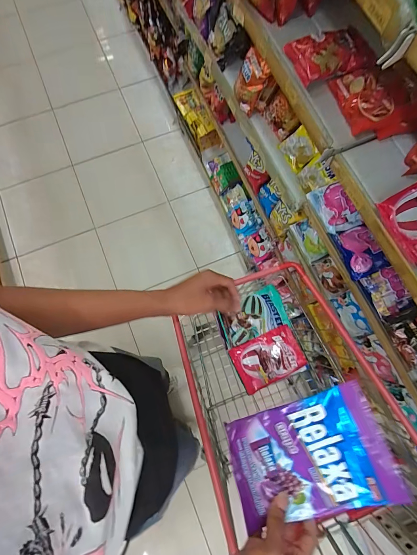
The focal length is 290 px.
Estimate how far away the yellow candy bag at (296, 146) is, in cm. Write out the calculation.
Edge pixels: (302, 125), (295, 173)
Actual size: about 13.6 cm
Size in pixels = sqrt((302 - 295)^2 + (173 - 125)^2) = 49 px
Distance = focal length * actual size / size in pixels = 290 * 13.6 / 49 = 80.5 cm
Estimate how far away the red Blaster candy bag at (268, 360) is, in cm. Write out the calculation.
Edge pixels: (237, 374), (298, 343)
Actual size: about 19.7 cm
Size in pixels = sqrt((298 - 237)^2 + (374 - 343)^2) = 68 px
Distance = focal length * actual size / size in pixels = 290 * 19.7 / 68 = 84.0 cm
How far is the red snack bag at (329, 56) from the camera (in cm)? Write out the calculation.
Edge pixels: (293, 65), (367, 43)
Actual size: about 16.8 cm
Size in pixels = sqrt((367 - 293)^2 + (65 - 43)^2) = 77 px
Distance = focal length * actual size / size in pixels = 290 * 16.8 / 77 = 63.3 cm
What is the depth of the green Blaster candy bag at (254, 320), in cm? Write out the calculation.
Edge pixels: (219, 327), (283, 304)
Actual size: about 20.0 cm
Size in pixels = sqrt((283 - 219)^2 + (327 - 304)^2) = 68 px
Distance = focal length * actual size / size in pixels = 290 * 20.0 / 68 = 85.3 cm
